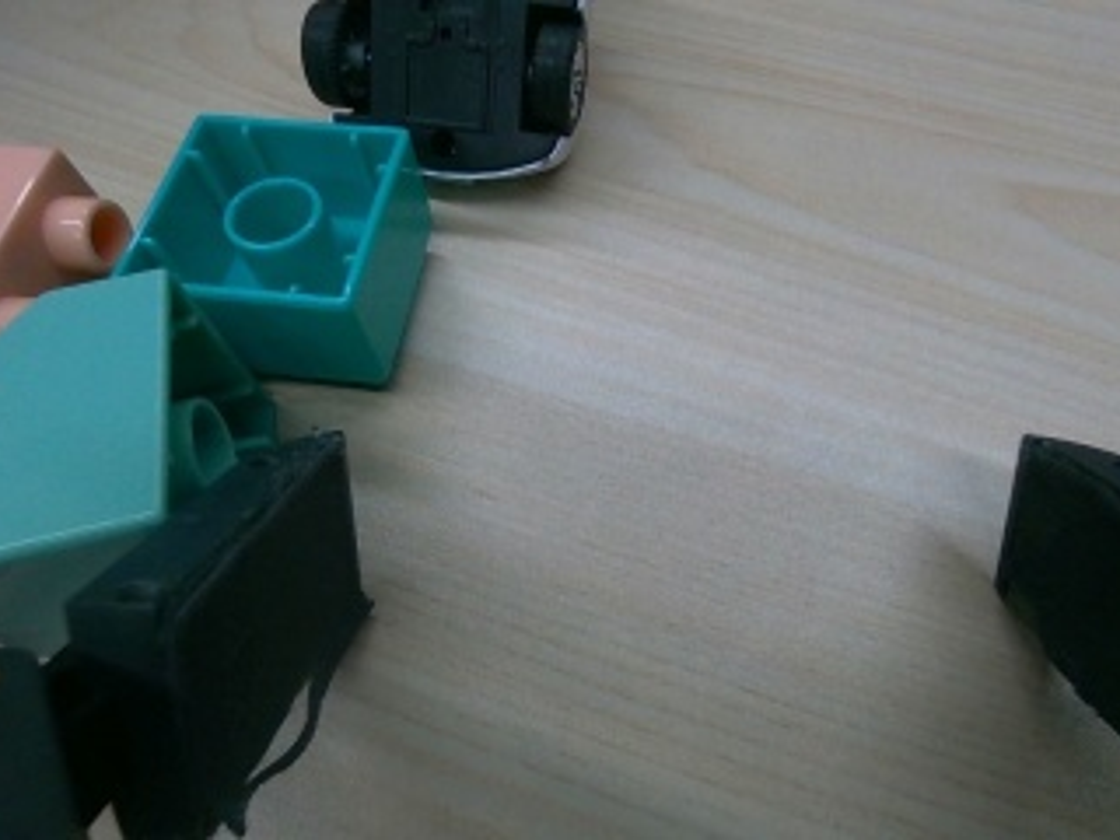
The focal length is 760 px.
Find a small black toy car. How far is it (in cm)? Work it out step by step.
Location: (460, 71)
Edges: (313, 91), (582, 91)
Apparent size = 582 − 313 = 269 px
True size ≈ 4.4 cm
Depth = focal length × true size / apparent size = 760 × 4.4 / 269 = 12.4 cm
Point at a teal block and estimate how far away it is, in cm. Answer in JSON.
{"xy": [285, 225], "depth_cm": 10.9}
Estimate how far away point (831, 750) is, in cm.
9.1
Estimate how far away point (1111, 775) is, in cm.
8.9
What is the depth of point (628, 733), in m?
0.092
